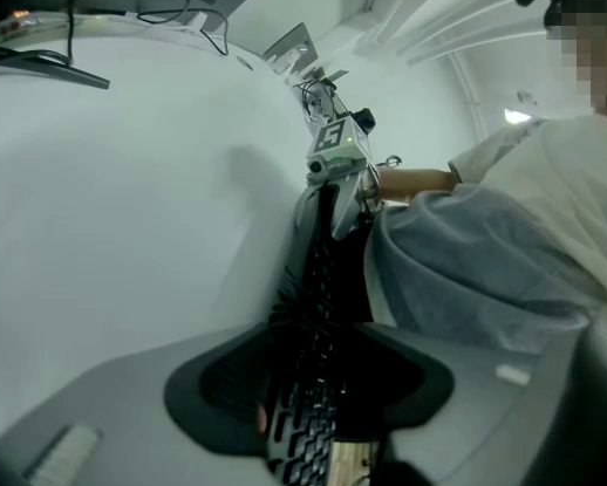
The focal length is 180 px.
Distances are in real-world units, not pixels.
- How long would a straight line from the spot at pixel (356, 142) to the spot at pixel (395, 91) be? A rough figure will do.
- They're about 287 cm apart.
- How long would a straight line from the spot at pixel (361, 104) to the spot at pixel (281, 94) be? A rough figure will do.
- They're about 226 cm apart.
- How long would a straight line from the spot at pixel (417, 173) to the spot at pixel (254, 125) be? A rough figure will do.
- They're about 33 cm apart.
- What is the depth value of the spot at pixel (203, 322)? A rough figure will do.
- Roughly 11 cm.
- What is the distance between the camera and the spot at pixel (417, 173)? A rough figure will do.
- The camera is 30 cm from the spot at pixel (417, 173).
